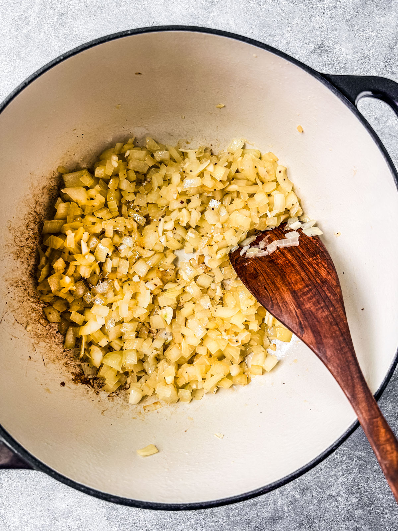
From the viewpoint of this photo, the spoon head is 25.5cm away.
